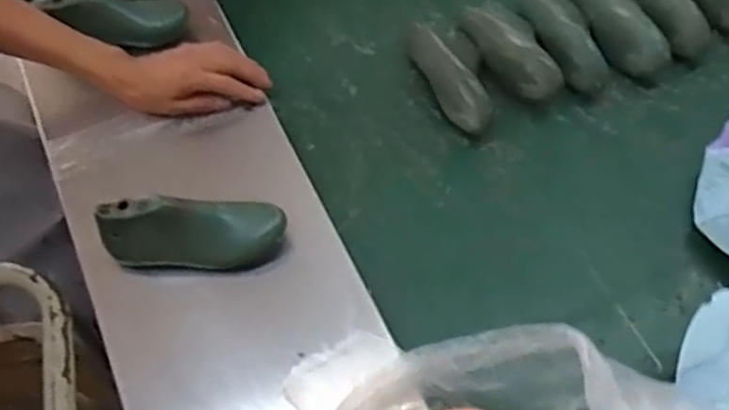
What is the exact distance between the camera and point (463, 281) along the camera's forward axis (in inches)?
28.56

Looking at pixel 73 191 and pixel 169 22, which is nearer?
pixel 73 191

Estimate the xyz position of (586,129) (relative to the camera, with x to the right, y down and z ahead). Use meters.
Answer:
(0.260, -0.088, 0.821)

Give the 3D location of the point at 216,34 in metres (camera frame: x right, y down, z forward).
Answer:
(-0.179, -0.207, 0.890)

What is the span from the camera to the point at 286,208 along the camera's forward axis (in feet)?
2.445

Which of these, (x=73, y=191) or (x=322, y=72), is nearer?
(x=73, y=191)

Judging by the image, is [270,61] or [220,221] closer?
[220,221]

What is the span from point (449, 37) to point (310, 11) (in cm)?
18.1

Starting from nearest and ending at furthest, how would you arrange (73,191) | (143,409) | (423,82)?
(143,409) < (73,191) < (423,82)

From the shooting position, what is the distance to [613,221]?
75.0cm

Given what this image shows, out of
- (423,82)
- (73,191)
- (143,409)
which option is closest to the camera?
(143,409)

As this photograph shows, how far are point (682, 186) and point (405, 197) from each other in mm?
303

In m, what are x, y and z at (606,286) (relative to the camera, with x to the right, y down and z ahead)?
(0.248, 0.084, 0.714)

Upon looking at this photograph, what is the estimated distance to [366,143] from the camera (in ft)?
2.711

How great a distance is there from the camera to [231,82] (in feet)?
2.649

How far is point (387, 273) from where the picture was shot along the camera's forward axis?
723 mm

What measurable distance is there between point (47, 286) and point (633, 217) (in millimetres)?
591

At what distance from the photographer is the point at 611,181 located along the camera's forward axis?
0.774m

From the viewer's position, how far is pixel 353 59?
2.911 feet

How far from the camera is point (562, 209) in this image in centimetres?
76.4

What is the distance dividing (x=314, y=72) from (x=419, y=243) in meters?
0.264

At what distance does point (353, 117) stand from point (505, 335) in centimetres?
36.2

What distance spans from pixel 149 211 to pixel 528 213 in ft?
1.267
